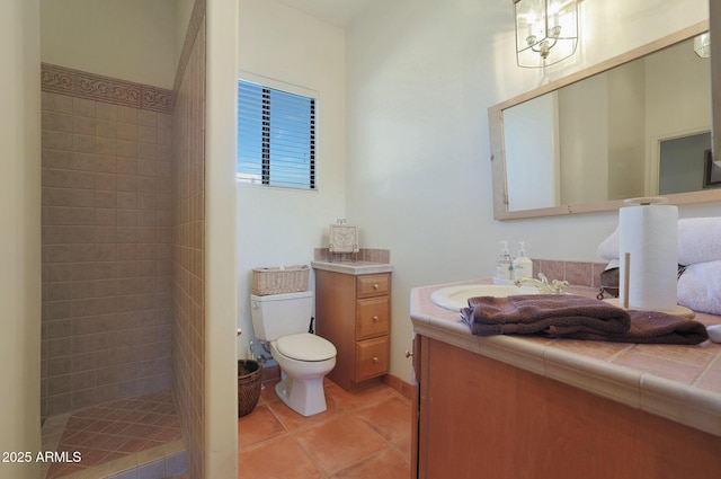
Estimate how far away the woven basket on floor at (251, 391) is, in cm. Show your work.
Endpoints: (248, 359), (248, 414)
Actual size ≈ 34.6 cm
Size in pixels = 414 - 359 = 55 px
Focal length ≈ 310 px
Depth = focal length · actual size / size in pixels = 310 · 34.6 / 55 = 195.0 cm
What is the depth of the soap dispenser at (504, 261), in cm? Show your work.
Endpoints: (506, 241), (502, 281)
Actual size ≈ 18.6 cm
Size in pixels = √((506 - 502)² + (281 - 241)²) = 40 px
Depth = focal length · actual size / size in pixels = 310 · 18.6 / 40 = 144.2 cm
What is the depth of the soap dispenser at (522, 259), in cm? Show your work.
Endpoints: (522, 241), (522, 279)
Actual size ≈ 16.7 cm
Size in pixels = 279 - 241 = 38 px
Depth = focal length · actual size / size in pixels = 310 · 16.7 / 38 = 136.2 cm
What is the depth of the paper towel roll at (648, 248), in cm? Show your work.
Endpoints: (647, 198), (647, 310)
Actual size ≈ 26.5 cm
Size in pixels = 310 - 198 = 112 px
Depth = focal length · actual size / size in pixels = 310 · 26.5 / 112 = 73.3 cm
